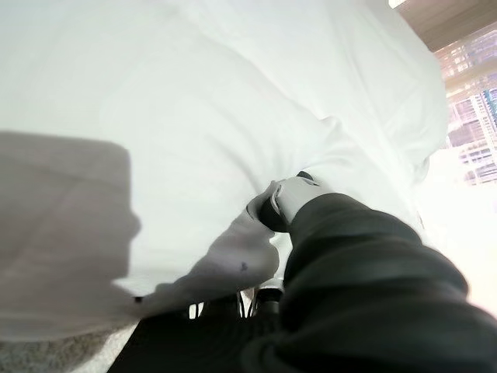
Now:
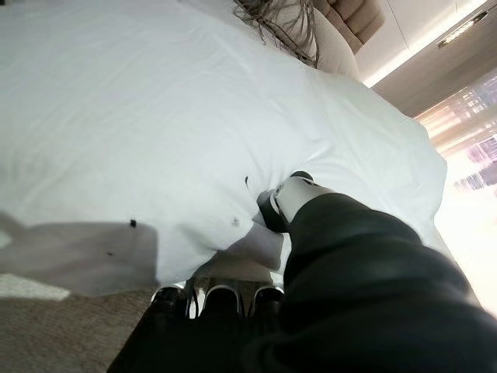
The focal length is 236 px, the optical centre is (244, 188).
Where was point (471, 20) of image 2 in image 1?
out of view
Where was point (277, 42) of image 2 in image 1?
out of view
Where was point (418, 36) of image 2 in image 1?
out of view
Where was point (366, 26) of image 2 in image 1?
out of view
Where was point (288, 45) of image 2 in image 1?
out of view
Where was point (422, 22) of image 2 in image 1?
out of view
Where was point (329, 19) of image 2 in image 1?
out of view
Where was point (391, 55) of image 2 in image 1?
out of view
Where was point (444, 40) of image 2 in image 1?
out of view
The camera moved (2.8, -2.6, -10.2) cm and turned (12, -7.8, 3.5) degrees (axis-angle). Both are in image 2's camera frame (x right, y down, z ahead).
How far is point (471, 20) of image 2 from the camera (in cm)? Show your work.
Same point in image 1: out of view, so can't triangulate
Depth by eye ~ 173.2 cm
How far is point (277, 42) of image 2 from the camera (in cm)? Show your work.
Same point in image 1: out of view, so can't triangulate
Depth by eye ~ 96.9 cm
